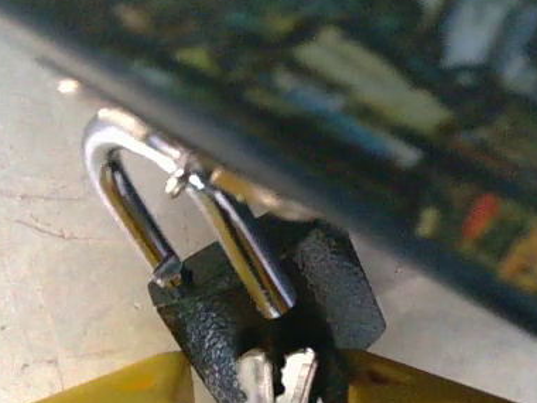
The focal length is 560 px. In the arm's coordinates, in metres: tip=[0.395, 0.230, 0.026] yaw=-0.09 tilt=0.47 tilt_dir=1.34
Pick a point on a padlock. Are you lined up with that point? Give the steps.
Padlock: at (256, 291)
Going straight down, the gripper lands at: (260, 382)
Gap right in the picture ≈ -0.002 m
Gap up in the picture ≈ 0.019 m
Picture right, in the arm's axes = (cos(yaw), sin(yaw)) = (cos(-0.09), sin(-0.09)) = (0.996, -0.090)
Picture up, in the arm's axes = (-sin(yaw), cos(yaw)) = (0.090, 0.996)
Move = gap right * picture right + gap up * picture up = -0.002 * (0.996, -0.090) + 0.019 * (0.090, 0.996) = (0.000, 0.019) m
Target = tip + move = (0.395, 0.230) + (0.000, 0.019) = (0.395, 0.249) m
Distance to move = sqrt(0.000^2 + 0.019^2) = 0.019 m
Lined up (within 0.02 m)? 0.019 < 0.02, so yes
